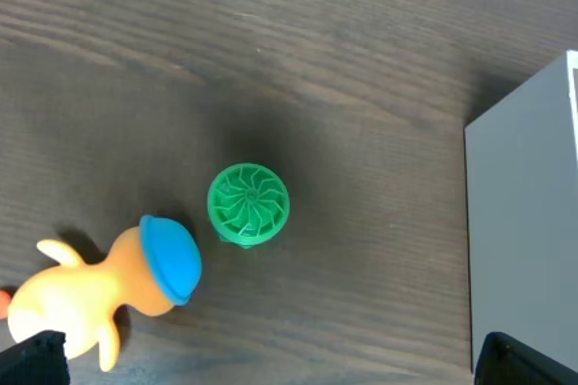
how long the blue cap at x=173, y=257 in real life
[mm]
49 mm

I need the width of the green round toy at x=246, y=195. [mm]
51 mm

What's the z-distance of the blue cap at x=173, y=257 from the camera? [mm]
233 mm

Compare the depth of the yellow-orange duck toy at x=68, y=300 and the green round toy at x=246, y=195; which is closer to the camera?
The yellow-orange duck toy

